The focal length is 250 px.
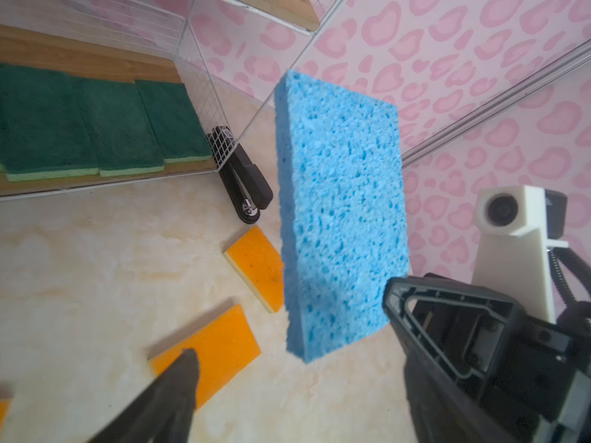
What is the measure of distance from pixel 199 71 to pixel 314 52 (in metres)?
0.22

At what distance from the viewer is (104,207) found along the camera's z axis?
29.7cm

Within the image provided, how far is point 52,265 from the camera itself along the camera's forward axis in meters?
0.25

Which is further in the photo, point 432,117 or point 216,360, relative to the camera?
point 432,117

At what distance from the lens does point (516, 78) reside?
585 mm

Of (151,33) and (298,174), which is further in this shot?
(151,33)

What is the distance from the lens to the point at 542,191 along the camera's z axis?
0.16m

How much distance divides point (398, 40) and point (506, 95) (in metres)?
0.35

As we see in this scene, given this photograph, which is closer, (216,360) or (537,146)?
(216,360)

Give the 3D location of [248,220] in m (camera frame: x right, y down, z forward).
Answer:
(-0.078, -0.002, 0.409)

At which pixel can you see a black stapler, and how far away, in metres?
(246, 187), 0.389 metres

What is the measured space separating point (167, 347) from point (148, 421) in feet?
0.84

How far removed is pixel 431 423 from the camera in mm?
79

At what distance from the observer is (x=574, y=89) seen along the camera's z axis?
0.55 metres

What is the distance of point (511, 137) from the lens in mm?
624

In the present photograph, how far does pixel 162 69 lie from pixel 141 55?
32 millimetres

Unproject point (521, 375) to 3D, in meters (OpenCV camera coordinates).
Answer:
(0.127, 0.081, 0.136)

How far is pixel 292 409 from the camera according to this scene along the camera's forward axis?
0.36 meters
